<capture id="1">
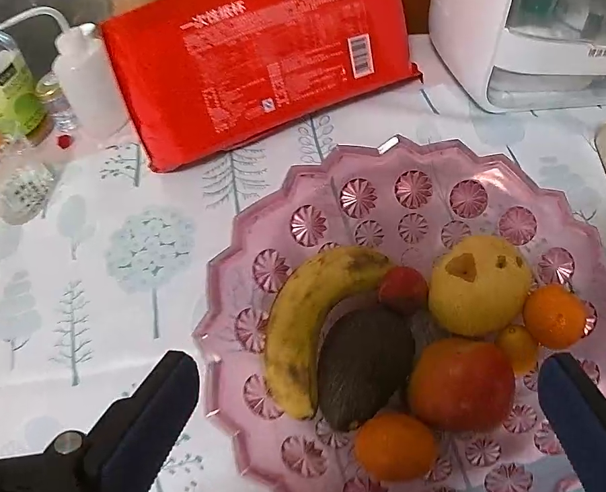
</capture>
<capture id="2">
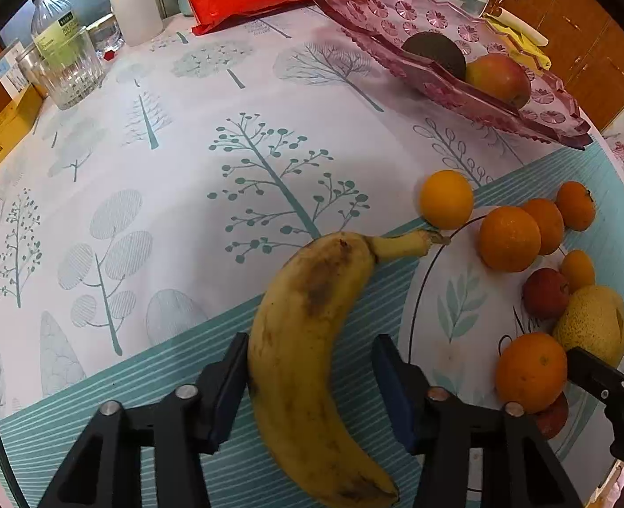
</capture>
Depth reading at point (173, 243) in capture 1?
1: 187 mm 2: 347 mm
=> 2: 347 mm
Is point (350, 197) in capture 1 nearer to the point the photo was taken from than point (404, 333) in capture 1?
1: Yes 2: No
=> 2: No
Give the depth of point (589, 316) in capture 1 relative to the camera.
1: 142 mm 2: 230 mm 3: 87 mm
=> 2: 230 mm
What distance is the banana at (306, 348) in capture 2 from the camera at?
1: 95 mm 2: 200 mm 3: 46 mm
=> 1: 95 mm
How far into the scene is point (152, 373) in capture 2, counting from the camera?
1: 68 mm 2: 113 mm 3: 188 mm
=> 2: 113 mm
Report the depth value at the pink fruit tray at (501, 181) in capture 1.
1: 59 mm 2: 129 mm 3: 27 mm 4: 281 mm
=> 4: 281 mm
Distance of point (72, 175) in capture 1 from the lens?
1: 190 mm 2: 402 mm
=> 2: 402 mm
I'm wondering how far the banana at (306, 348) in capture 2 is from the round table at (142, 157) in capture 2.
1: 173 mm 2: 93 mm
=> 1: 173 mm
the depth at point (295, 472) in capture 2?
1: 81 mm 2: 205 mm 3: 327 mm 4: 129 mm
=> 1: 81 mm
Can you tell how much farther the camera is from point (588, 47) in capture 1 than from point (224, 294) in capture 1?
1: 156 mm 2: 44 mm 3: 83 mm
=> 2: 44 mm
